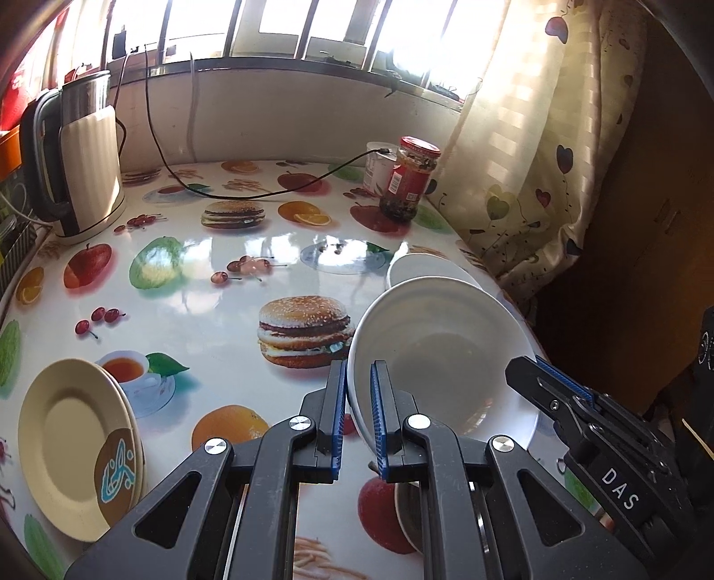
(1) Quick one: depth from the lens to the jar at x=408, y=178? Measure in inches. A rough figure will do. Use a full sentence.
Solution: The range from the camera to the jar at x=408, y=178 is 15 in.
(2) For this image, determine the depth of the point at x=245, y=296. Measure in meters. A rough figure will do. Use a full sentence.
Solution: The camera sees the point at x=245, y=296 at a depth of 0.26 m.
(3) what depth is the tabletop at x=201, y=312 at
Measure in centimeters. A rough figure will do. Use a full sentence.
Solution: The z-distance from the camera to the tabletop at x=201, y=312 is 24 cm.
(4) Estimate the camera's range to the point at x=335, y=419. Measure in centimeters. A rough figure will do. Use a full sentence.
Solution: From where the picture was taken, the point at x=335, y=419 is about 8 cm away.
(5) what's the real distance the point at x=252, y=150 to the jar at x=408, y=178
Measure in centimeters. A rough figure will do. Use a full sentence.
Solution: The distance from the point at x=252, y=150 to the jar at x=408, y=178 is 33 cm.
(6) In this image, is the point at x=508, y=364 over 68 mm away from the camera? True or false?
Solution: true
